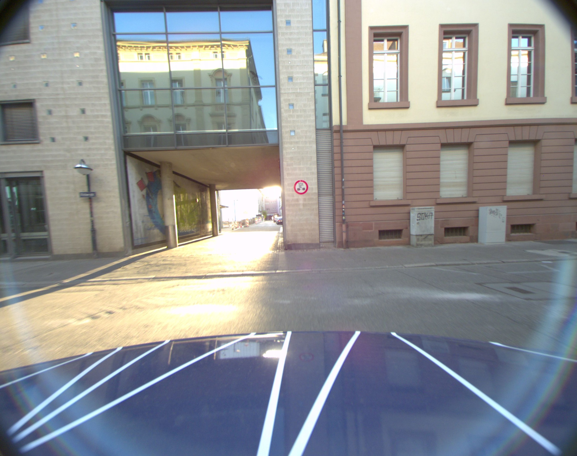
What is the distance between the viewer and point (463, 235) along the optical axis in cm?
831

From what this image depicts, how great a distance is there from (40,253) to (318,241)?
1099 cm

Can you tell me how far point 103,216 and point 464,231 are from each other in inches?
559

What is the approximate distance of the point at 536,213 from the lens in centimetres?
820

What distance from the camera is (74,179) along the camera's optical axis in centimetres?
764

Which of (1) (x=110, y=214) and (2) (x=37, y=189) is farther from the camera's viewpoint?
(2) (x=37, y=189)

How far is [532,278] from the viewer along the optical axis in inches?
192

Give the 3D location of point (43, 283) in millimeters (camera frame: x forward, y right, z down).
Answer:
(5815, -7064, 1528)

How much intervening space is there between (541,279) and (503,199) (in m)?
4.87

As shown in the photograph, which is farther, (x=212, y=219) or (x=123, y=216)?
(x=212, y=219)

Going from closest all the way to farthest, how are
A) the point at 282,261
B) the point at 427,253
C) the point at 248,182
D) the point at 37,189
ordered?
the point at 282,261, the point at 427,253, the point at 37,189, the point at 248,182

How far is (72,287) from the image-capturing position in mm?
5439

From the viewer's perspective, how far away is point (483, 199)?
8076 mm

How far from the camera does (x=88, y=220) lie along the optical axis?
306 inches

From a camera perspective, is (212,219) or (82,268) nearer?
(82,268)

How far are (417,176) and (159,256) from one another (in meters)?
11.1

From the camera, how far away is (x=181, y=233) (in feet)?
40.3

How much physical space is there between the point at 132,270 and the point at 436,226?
11.2m

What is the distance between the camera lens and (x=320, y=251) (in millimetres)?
8279

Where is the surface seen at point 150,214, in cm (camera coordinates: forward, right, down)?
(952, -654, -74)

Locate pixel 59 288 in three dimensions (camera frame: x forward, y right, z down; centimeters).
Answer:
(544, -618, 156)

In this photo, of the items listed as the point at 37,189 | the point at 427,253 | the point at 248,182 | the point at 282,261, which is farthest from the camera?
the point at 248,182

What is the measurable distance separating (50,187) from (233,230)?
60.0ft
